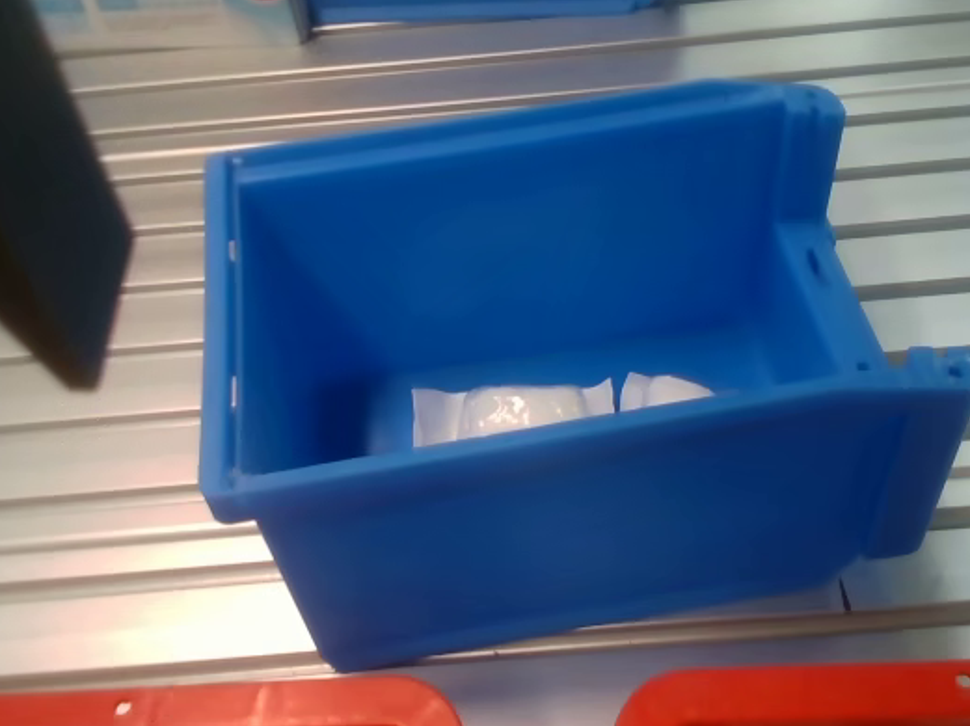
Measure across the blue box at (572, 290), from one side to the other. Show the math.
Physical size: about 18.9 cm
Opposite edges: (545, 108), (621, 620)
Size in pixels = sqrt((621 - 545)^2 + (620 - 108)^2) = 518 px
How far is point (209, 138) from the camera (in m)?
0.611
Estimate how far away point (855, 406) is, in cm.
32.9
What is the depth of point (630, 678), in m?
0.406
